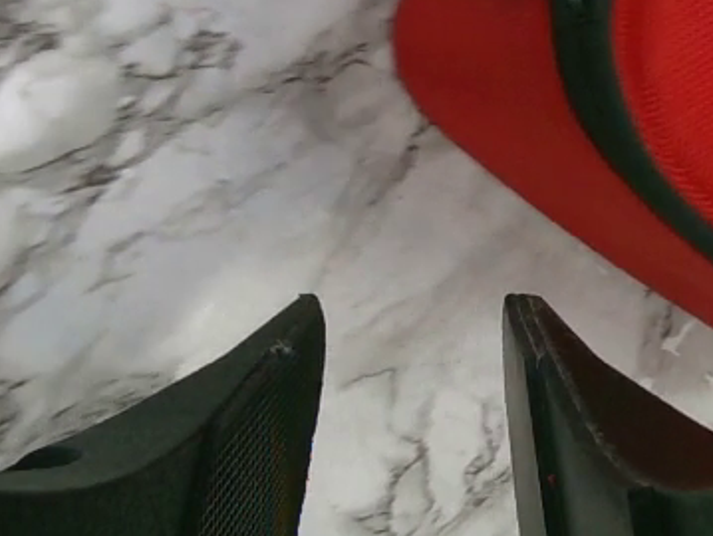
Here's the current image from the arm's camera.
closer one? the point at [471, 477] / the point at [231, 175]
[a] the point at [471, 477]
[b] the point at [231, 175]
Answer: b
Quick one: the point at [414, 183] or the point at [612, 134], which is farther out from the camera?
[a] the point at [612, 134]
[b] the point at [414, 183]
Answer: b
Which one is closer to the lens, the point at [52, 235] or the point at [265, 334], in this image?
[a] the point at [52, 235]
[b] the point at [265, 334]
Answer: b
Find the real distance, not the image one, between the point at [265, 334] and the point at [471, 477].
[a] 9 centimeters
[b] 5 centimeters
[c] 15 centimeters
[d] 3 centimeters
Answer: c
